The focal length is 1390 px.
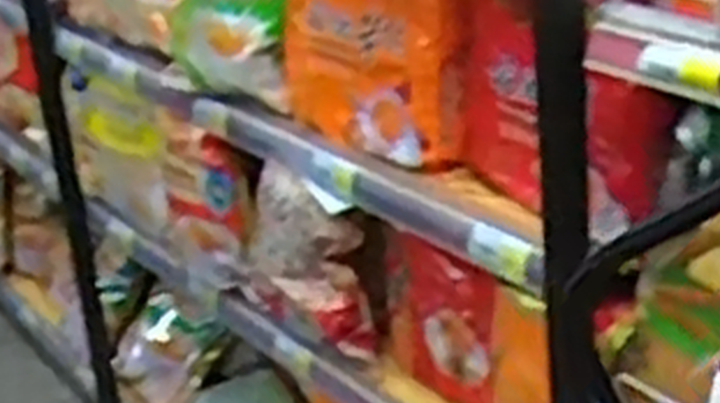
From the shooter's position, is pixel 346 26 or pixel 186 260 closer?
pixel 346 26

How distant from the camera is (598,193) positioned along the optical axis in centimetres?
114.3

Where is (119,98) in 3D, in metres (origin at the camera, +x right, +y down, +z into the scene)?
(-0.359, -0.153, 2.099)

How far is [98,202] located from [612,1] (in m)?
1.402

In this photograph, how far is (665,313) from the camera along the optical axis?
1133 millimetres

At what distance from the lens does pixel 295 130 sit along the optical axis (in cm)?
158.8

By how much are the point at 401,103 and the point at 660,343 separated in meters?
0.441

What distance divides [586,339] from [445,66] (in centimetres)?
32.1

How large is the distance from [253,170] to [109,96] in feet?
1.751

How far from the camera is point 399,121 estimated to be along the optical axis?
57.36 inches

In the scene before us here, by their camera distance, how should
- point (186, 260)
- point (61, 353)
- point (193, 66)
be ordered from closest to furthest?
point (193, 66) < point (186, 260) < point (61, 353)

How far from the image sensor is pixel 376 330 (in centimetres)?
157.3

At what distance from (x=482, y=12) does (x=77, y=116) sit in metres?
1.011

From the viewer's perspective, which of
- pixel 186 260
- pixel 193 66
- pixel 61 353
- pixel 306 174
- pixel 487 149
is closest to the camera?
pixel 487 149

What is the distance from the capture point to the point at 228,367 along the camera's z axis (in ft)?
7.553

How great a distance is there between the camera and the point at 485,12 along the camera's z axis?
1.349 m

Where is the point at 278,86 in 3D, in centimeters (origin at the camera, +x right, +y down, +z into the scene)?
(-9.4, -13.3, 162.7)

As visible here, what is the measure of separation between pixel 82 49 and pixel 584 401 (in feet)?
3.863

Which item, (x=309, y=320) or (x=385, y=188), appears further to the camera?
(x=309, y=320)

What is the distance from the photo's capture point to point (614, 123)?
1.139 meters

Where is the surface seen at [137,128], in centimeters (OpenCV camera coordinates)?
(-32.8, -10.8, 207.8)

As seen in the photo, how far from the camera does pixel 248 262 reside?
1753 mm

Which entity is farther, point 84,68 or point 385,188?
point 84,68
